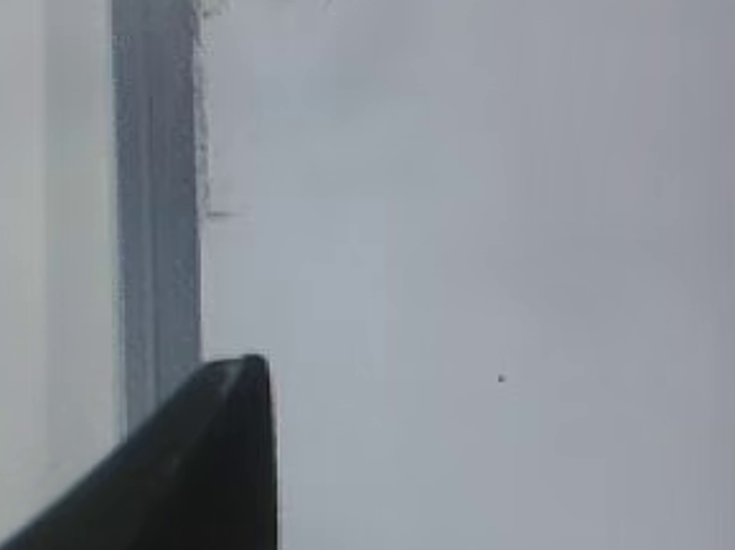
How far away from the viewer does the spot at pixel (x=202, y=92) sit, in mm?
Looks like 286 mm.
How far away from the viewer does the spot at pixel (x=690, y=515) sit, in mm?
Looks like 290 mm.
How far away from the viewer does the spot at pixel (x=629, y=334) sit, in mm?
Looks like 292 mm.
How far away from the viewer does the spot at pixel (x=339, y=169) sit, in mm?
Looks like 288 mm.
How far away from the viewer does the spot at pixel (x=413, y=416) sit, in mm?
Looks like 285 mm.
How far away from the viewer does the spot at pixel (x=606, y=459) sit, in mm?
Looks like 289 mm.
